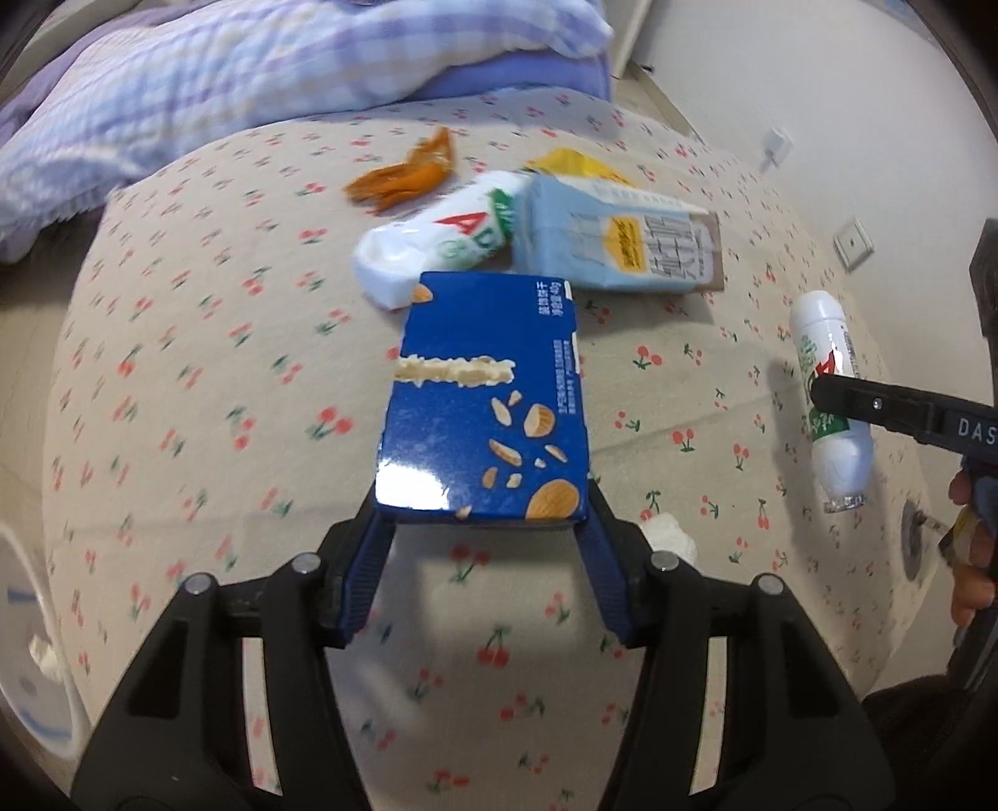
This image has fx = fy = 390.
### I'd like to know the width of the blue almond biscuit box. [mm] No need to be exact. Say it as you would aloud.
fifty-seven millimetres

### So how far away from us is the cherry-print bedspread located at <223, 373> in this picture (mm)? No need to be exact. Say it as you would aloud.
one hundred forty-six millimetres

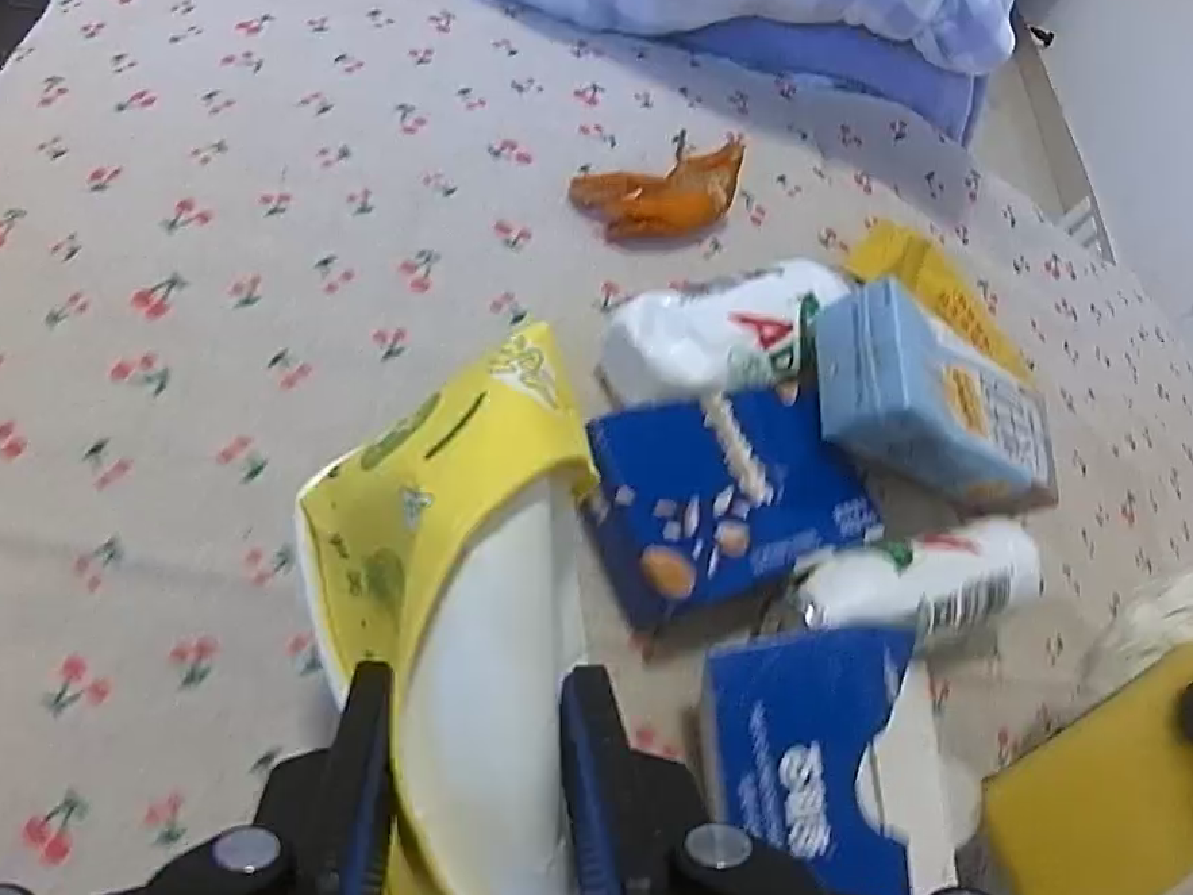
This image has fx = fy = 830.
### I'd like to know the width of the blue biscuit box located at <718, 491>. [mm] No need to be exact. Say it as you would aloud.
fifty-eight millimetres

### So how far away from us is the blue biscuit box located at <718, 491> in this picture (mm)? No need to be exact. Say it as you would aloud.
two hundred thirty-one millimetres

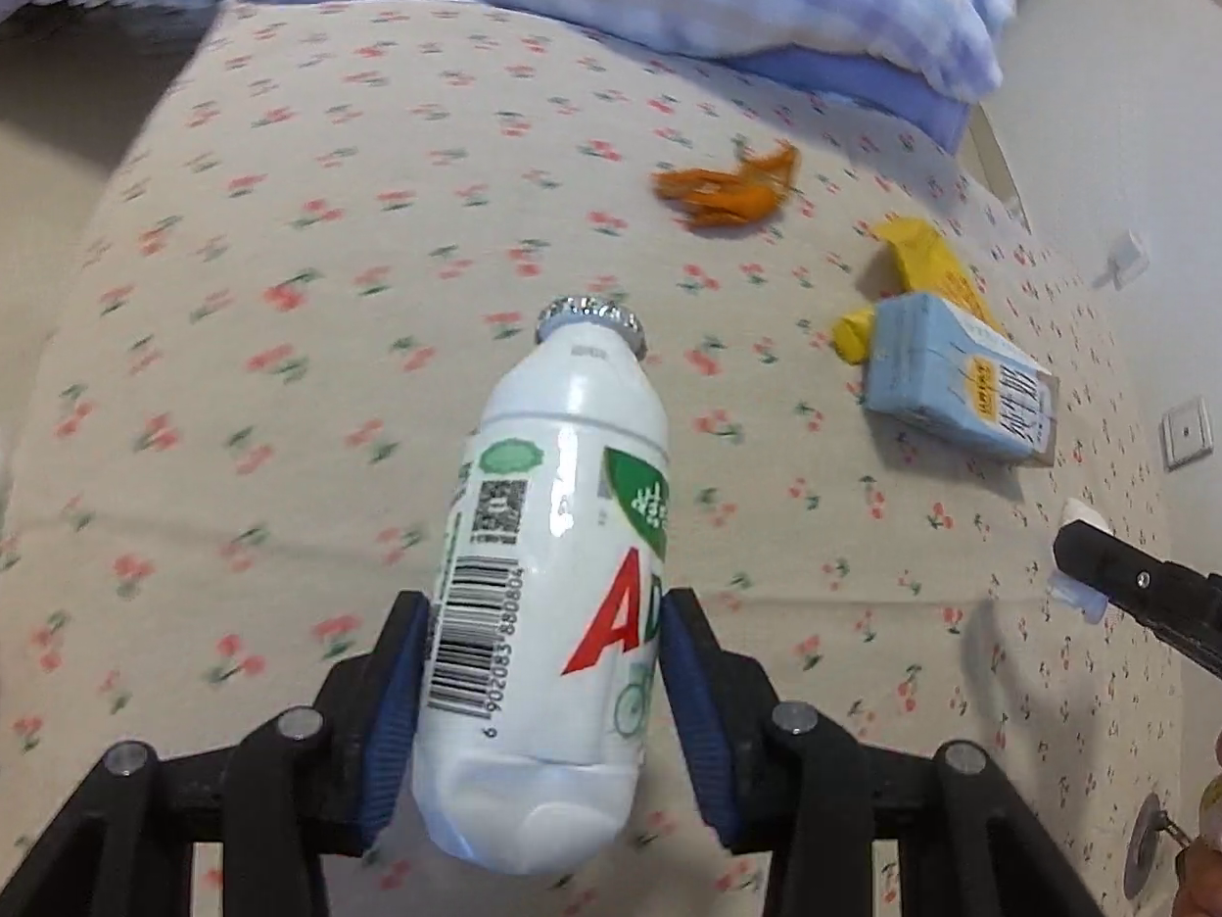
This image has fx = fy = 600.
### I'd like to know the width of the white bottle located at <538, 681>. [mm] No need to be exact. Say it as you would aloud.
forty-one millimetres

### So how far away from us is the white bottle located at <538, 681> in this picture (mm)? No need to be exact. Say it as you would aloud.
ninety-six millimetres

